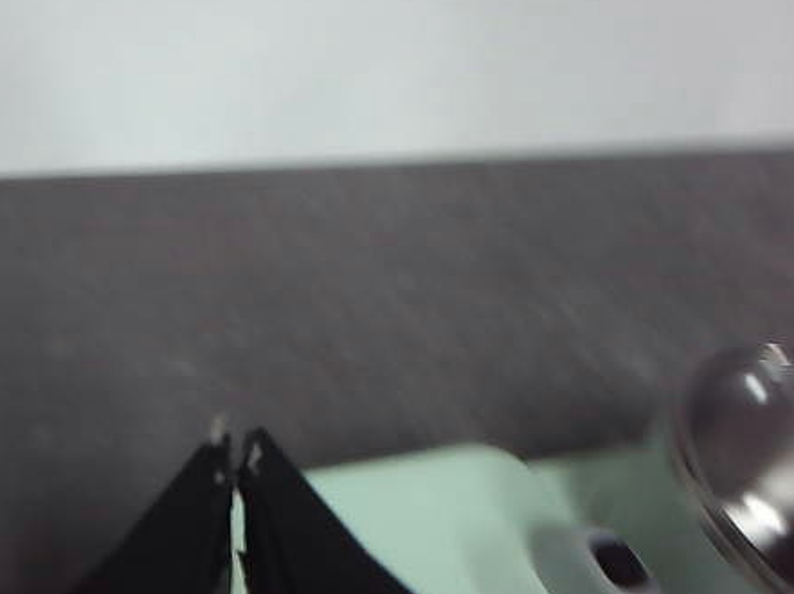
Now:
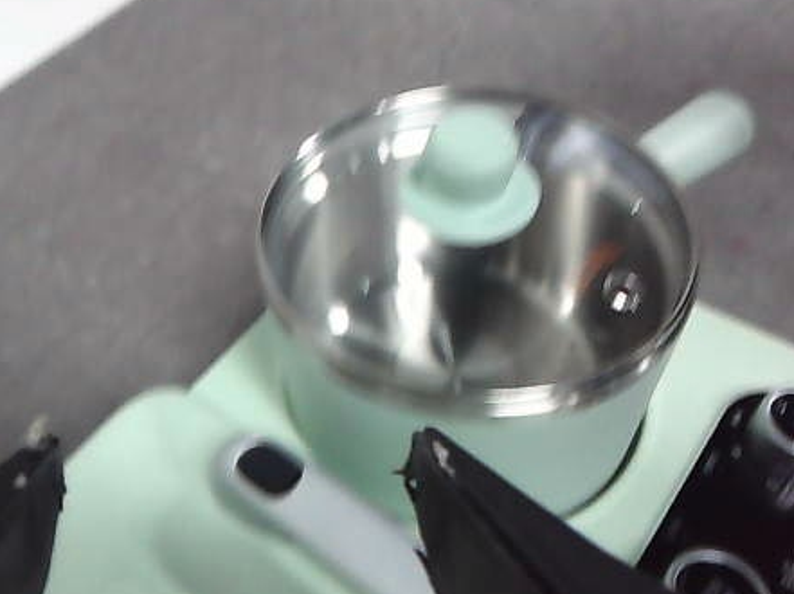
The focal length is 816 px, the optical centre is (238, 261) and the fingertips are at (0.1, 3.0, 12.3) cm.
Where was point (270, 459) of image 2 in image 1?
[624, 558]
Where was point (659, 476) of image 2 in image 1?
out of view
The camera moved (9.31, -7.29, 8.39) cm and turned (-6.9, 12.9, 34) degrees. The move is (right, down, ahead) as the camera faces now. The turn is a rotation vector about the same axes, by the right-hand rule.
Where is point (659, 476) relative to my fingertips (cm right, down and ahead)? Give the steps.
In image 1: out of view, so can't triangulate
Depth by eye ≈ 32.5 cm
Right of the camera ≈ 16.6 cm
Down from the camera ≈ 8.5 cm
Offset = (right, down, depth) - fingertips = (16.6, 8.5, 32.5) - (0.1, 3.0, 12.3) = (16.5, 5.5, 20.2) cm
Is that point where the fingertips would close? no
